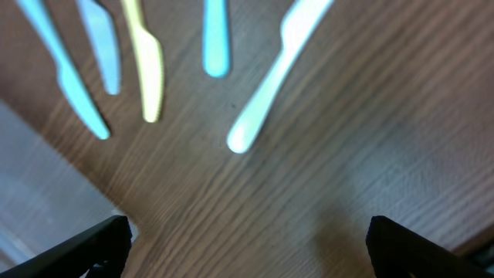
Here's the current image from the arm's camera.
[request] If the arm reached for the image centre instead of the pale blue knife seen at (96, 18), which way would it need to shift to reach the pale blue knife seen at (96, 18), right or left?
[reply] left
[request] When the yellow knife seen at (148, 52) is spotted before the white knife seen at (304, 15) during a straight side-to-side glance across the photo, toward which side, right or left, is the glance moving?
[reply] right
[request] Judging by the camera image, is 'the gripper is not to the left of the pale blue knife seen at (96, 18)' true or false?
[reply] true
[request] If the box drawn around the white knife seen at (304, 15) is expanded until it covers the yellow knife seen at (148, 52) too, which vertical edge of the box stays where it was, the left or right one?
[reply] right
